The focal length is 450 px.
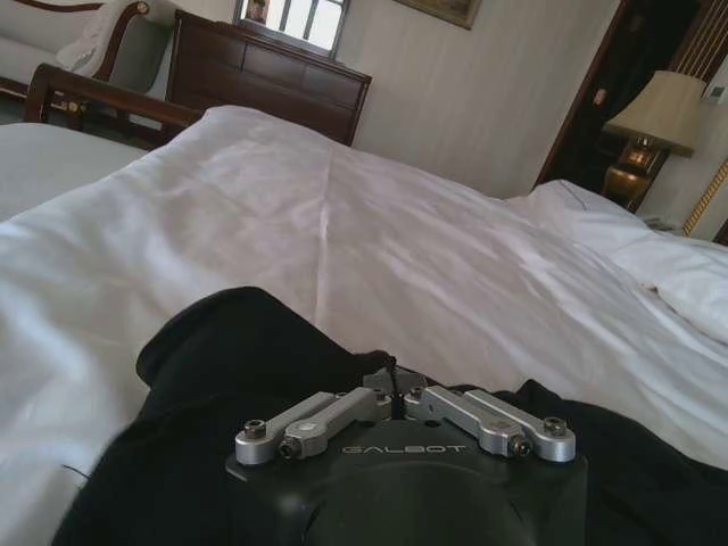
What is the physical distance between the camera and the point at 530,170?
3.561 meters

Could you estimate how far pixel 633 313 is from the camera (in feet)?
2.366

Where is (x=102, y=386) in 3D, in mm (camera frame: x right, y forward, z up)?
(-143, 241, -58)

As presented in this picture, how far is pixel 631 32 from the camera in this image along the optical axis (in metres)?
3.033

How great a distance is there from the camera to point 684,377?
570 millimetres

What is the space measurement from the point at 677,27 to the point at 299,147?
3.125 metres

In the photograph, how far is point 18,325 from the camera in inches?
10.44

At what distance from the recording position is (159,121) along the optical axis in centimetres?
133.7

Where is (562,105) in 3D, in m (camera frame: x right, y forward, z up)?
(1.480, 3.374, 1.319)

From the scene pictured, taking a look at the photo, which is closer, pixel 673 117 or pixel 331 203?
pixel 331 203

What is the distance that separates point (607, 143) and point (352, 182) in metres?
2.991

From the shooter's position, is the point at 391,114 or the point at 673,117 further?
the point at 391,114

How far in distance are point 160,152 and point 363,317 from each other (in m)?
0.527

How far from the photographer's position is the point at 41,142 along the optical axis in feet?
3.548

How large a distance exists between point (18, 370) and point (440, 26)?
3430mm

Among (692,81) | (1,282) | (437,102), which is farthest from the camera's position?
(437,102)

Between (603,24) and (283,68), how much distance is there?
230.3 centimetres

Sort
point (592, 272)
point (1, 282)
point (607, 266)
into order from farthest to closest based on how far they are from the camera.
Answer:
point (607, 266) > point (592, 272) > point (1, 282)

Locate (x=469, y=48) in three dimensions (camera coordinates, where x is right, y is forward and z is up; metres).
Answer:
(0.724, 3.153, 1.634)

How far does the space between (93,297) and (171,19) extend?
275.5 cm

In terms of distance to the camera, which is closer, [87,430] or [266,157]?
[87,430]

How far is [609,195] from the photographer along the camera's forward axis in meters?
2.369

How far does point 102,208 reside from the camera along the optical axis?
1.479ft
